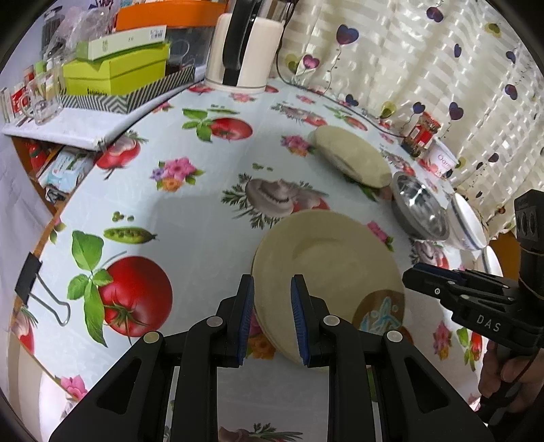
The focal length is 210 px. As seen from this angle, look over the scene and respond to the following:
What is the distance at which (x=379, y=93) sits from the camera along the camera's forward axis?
1.535 ft

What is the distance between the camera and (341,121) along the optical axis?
0.424m

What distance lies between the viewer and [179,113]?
0.274 m

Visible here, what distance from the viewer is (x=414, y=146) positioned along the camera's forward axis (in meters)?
0.448

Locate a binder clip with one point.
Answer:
(31, 282)

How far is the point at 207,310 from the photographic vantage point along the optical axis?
0.472 ft

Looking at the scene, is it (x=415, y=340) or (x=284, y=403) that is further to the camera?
(x=415, y=340)

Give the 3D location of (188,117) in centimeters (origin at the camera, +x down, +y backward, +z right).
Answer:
(-17.1, -27.3, -12.6)

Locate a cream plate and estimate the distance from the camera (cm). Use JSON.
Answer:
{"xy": [326, 269], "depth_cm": 18.3}

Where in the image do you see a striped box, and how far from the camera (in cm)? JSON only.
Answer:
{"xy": [131, 101], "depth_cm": 24.2}

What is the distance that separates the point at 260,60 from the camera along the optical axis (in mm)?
319

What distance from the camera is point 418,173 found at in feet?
1.344

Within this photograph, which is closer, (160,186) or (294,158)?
(160,186)

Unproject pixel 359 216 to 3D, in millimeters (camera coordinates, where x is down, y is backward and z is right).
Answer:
(-16, -245, 111)

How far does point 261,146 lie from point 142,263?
0.208 meters

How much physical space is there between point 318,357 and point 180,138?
278mm

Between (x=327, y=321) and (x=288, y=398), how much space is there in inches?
3.94

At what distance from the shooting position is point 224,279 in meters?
0.161

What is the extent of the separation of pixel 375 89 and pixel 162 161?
0.601m

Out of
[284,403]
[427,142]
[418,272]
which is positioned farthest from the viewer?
[427,142]
